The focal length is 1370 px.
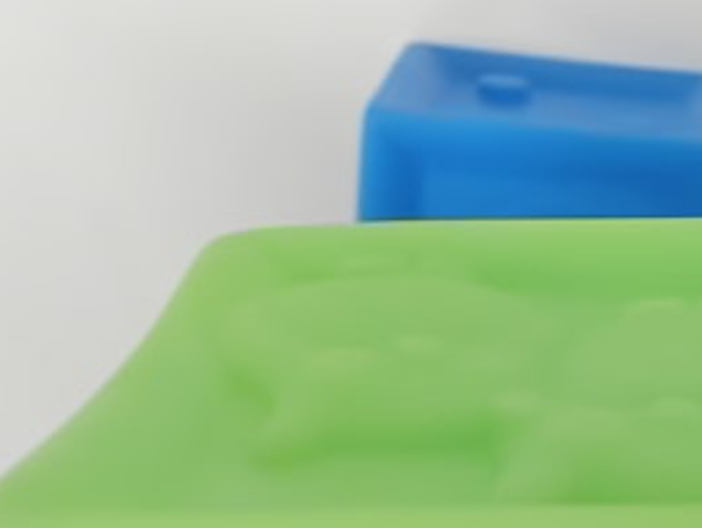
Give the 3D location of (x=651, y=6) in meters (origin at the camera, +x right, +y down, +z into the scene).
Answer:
(0.049, -0.042, 0.220)

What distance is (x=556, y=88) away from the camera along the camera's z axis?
0.214 metres

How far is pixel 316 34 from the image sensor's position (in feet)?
0.757

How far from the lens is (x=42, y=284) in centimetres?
25.1

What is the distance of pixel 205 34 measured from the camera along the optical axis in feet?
0.767

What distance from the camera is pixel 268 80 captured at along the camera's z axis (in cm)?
23.4

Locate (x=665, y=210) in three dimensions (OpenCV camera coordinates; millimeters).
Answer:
(41, -7, 177)

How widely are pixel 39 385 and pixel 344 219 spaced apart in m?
0.063

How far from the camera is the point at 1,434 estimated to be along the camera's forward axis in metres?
0.260

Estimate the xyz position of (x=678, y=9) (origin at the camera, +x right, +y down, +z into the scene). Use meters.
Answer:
(0.053, -0.042, 0.219)

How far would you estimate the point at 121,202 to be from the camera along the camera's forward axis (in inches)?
9.61

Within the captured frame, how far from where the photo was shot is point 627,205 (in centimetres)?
17.8

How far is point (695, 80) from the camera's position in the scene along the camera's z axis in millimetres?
218
